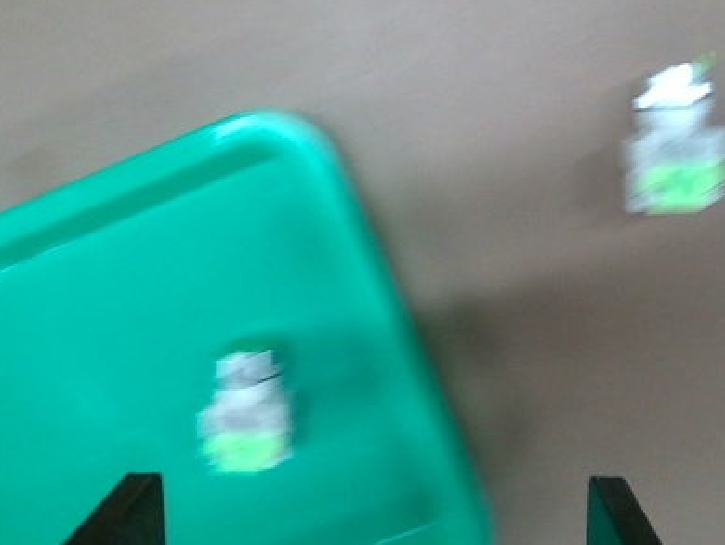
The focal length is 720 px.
Locate a green tray with one point.
(10, 380)
